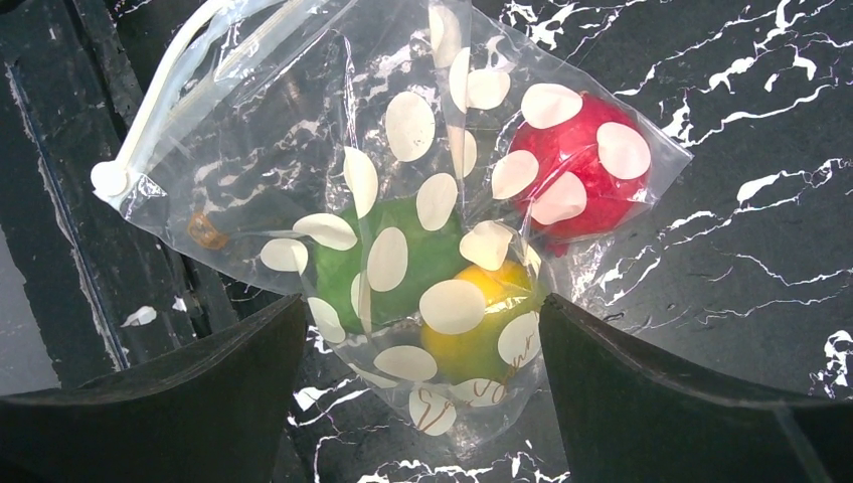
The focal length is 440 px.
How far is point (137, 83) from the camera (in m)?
0.33
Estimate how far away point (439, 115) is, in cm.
20.5
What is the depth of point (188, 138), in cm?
19.8
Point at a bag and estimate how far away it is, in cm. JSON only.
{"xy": [374, 158], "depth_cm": 18.1}
